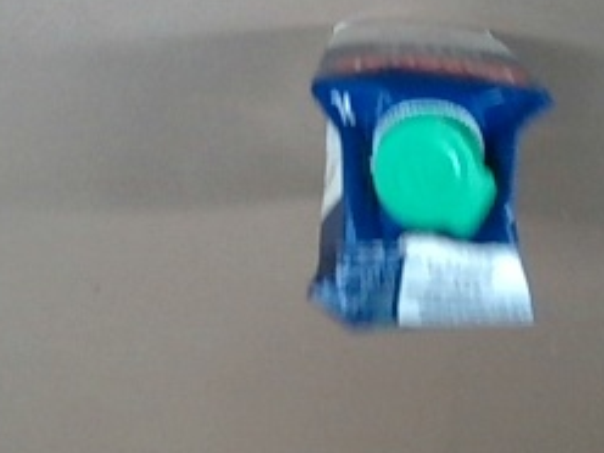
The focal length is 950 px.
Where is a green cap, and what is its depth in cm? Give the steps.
Location: (434, 181)
Edge pixels: (373, 175), (493, 175)
Size in pixels = 493 - 373 = 120 px
True size ≈ 3.3 cm
Distance from the camera = focal length * true size / size in pixels = 950 * 3.3 / 120 = 26.1 cm
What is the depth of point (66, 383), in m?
0.509
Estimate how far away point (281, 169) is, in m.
0.471
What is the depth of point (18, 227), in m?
0.485
